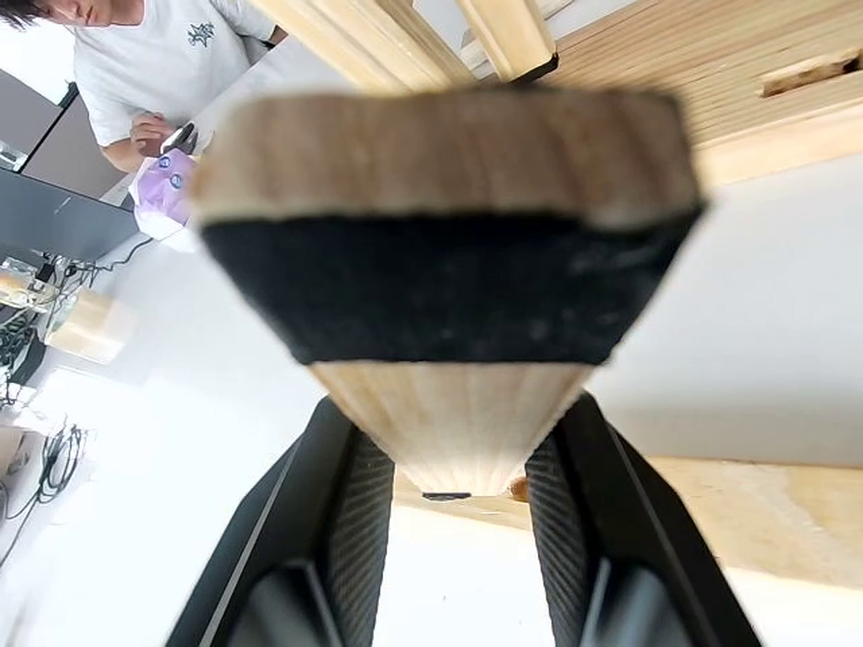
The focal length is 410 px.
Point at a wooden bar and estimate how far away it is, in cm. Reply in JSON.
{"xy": [444, 271], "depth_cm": 4.1}
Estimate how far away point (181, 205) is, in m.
0.64
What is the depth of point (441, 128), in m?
0.04
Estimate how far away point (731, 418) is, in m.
0.15
